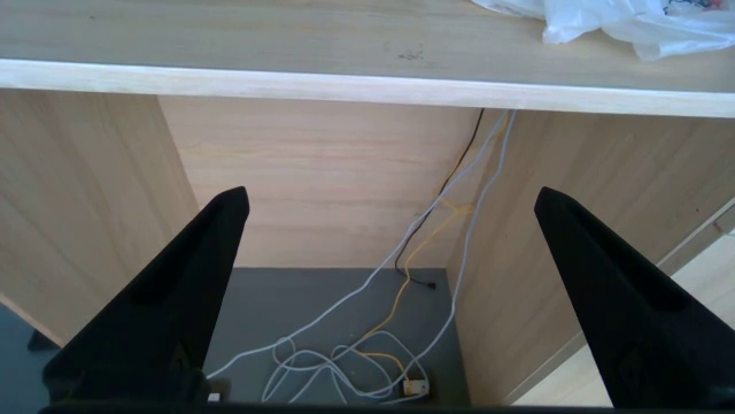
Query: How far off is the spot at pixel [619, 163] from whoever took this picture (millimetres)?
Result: 519 millimetres
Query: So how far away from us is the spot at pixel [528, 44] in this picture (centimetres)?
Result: 29.5 centimetres
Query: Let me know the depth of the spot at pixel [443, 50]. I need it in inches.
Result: 11.3 inches
